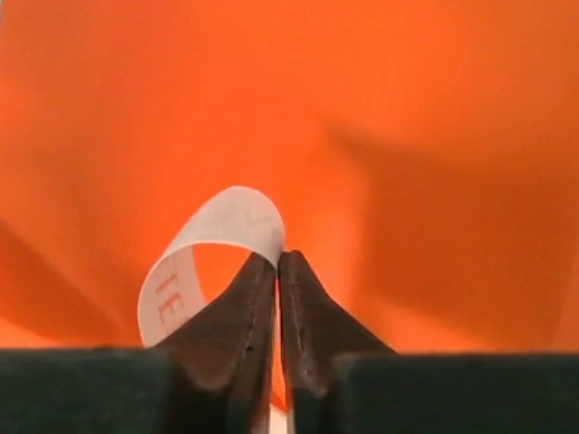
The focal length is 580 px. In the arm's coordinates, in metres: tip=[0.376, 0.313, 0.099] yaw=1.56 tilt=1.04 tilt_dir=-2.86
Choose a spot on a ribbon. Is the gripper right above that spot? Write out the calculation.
Ribbon: at (211, 234)
Going straight down, the gripper lands at: (320, 260)
Gap right in the image ≈ -0.015 m
Gap up in the image ≈ 0.007 m
Image right, in the arm's axes = (cos(yaw), sin(yaw)) = (cos(1.56), sin(1.56)) = (0.011, 1.000)
Image up, in the arm's axes = (-sin(yaw), cos(yaw)) = (-1.000, 0.011)
Move = gap right · image right + gap up · image up = -0.015 · (0.011, 1.000) + 0.007 · (-1.000, 0.011) = (-0.007, -0.015) m
New position = tip + move = (0.376, 0.313) + (-0.007, -0.015) = (0.369, 0.298) m
Distance to move = √((-0.007)² + (-0.015)²) = 0.017 m
Lined up (within 0.02 m)? 0.017 < 0.02, so yes
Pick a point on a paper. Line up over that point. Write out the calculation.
Paper: at (471, 117)
Going straight down, the gripper lands at: (320, 260)
Gap right in the image ≈ 0.047 m
Gap up in the image ≈ 0.039 m
Image right, in the arm's axes = (cos(yaw), sin(yaw)) = (cos(1.56), sin(1.56)) = (0.011, 1.000)
Image up, in the arm's axes = (-sin(yaw), cos(yaw)) = (-1.000, 0.011)
Move = gap right · image right + gap up · image up = 0.047 · (0.011, 1.000) + 0.039 · (-1.000, 0.011) = (-0.038, 0.047) m
New position = tip + move = (0.376, 0.313) + (-0.038, 0.047) = (0.338, 0.360) m
Distance to move = √((-0.038)² + 0.047²) = 0.060 m
Lined up already (within 0.02 m)? 0.060 ≥ 0.02, so no
